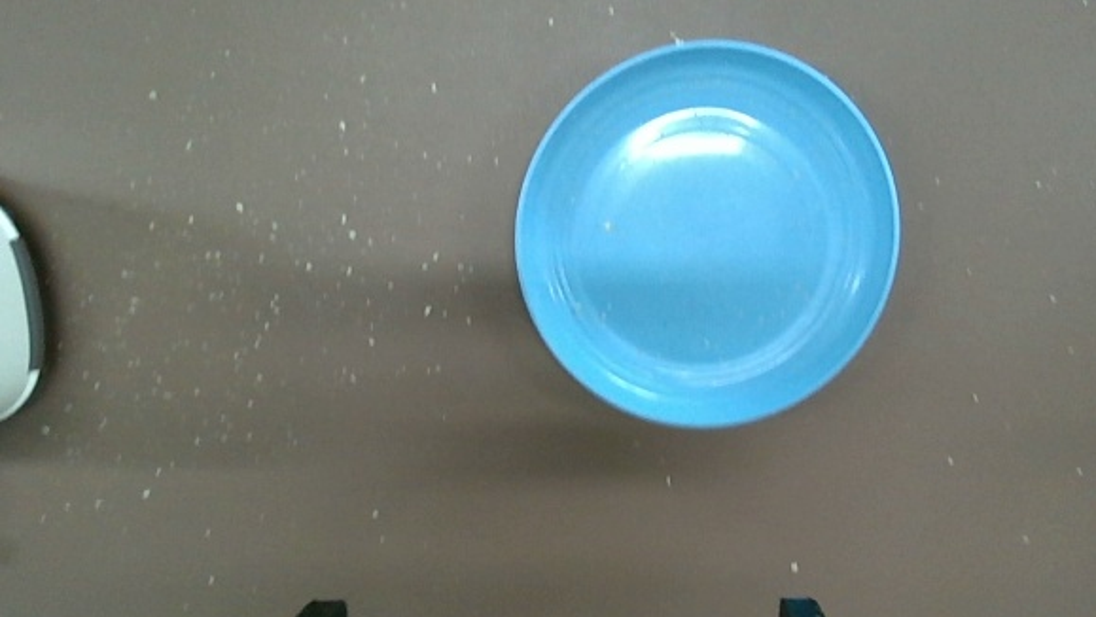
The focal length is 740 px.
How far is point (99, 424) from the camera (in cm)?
41.0
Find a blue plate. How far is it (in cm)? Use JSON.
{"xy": [708, 216], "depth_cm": 39.3}
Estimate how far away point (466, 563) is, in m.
0.443
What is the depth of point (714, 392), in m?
0.407
